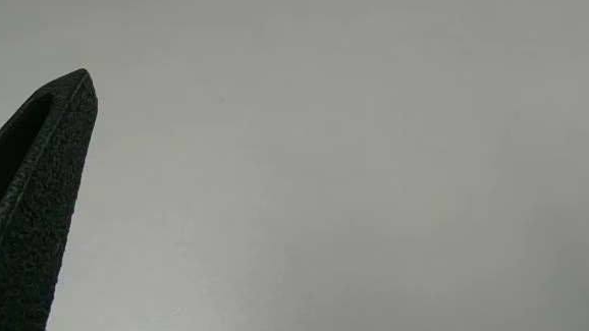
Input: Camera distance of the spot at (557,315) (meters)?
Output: 0.231m
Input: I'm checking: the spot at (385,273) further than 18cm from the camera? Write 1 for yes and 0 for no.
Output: 1
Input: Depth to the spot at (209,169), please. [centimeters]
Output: 29.7cm
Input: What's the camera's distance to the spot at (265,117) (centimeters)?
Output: 31.6cm
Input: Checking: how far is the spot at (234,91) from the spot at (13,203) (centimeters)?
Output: 24.6cm
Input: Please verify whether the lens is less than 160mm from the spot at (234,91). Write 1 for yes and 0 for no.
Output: 0
